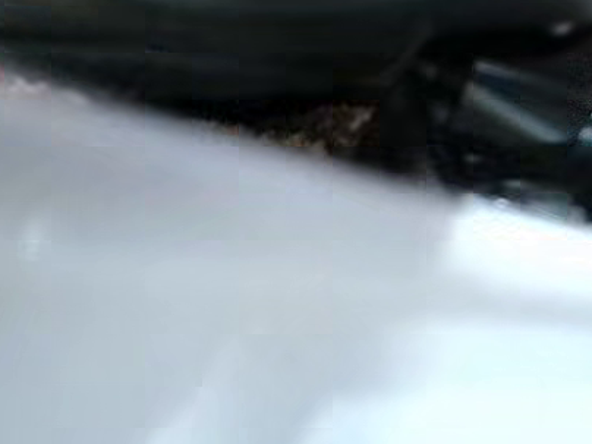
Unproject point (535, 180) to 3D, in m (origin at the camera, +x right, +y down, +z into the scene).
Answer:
(0.047, -0.008, 0.092)

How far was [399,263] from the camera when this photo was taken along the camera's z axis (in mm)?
87

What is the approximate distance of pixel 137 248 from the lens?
7.8cm

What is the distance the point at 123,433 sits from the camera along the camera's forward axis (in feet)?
0.237

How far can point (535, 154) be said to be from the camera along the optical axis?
88 millimetres

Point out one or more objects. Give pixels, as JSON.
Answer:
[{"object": "cloth", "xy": [151, 261]}]

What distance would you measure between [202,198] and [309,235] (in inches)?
0.86

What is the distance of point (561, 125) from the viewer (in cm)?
8.4

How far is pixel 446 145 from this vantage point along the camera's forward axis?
0.088m

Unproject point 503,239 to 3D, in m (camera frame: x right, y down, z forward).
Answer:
(0.041, 0.004, 0.091)

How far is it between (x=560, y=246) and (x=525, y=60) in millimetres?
38

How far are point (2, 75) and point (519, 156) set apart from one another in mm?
101

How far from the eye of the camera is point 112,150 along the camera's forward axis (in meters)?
0.085

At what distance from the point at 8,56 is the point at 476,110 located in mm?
83

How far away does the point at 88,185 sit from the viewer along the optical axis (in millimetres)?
80
